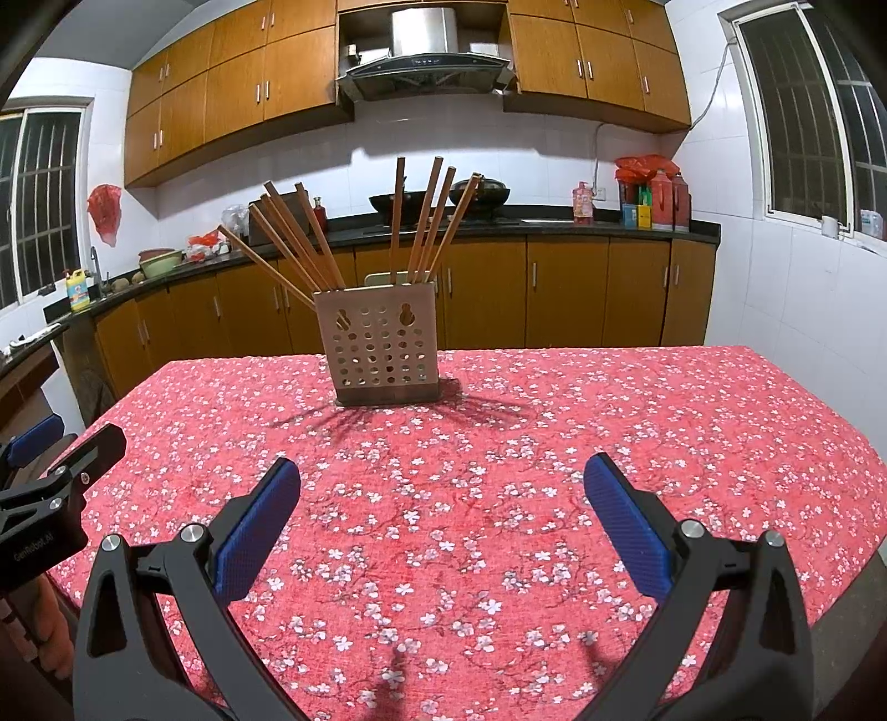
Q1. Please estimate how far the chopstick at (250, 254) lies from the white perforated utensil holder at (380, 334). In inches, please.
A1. About 6.6 in

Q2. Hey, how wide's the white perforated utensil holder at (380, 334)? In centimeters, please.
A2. About 12.8 cm

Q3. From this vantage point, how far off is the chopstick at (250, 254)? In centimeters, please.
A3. About 30.4 cm

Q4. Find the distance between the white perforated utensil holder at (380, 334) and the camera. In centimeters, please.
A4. About 36.9 cm

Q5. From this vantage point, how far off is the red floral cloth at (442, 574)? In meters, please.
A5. About 0.199 m

